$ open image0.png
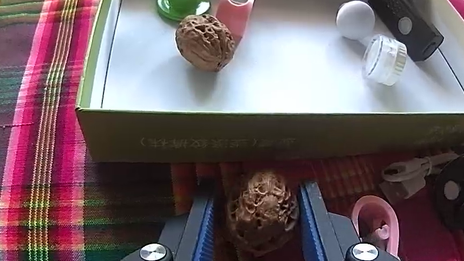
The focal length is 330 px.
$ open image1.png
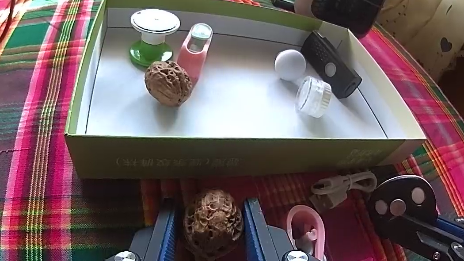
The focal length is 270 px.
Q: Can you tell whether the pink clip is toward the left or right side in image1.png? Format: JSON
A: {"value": "right"}
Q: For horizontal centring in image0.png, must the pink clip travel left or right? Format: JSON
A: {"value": "left"}
